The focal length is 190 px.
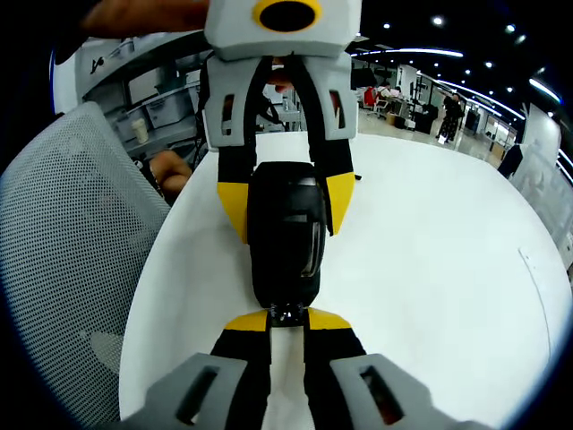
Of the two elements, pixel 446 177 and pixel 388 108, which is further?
pixel 388 108

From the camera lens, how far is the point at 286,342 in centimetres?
11.2

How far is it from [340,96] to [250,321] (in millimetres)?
141

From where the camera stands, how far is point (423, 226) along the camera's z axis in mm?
193

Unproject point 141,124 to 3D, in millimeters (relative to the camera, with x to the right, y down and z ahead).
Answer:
(-886, -580, 763)

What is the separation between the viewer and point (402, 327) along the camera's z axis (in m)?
0.11

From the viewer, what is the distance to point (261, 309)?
13.1 cm

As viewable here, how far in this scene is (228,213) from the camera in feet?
0.40

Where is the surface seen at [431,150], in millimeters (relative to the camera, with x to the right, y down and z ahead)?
(420, -209, 417)

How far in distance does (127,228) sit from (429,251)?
345 millimetres

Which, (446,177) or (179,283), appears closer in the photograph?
(179,283)

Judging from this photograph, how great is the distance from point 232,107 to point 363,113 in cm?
516.0

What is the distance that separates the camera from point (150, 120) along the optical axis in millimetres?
905

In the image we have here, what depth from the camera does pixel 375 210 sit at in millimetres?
216

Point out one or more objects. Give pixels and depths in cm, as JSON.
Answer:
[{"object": "case", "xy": [286, 232], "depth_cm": 10.4}]

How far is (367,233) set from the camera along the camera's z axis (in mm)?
188

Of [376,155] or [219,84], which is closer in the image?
[219,84]

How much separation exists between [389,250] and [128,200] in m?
0.30
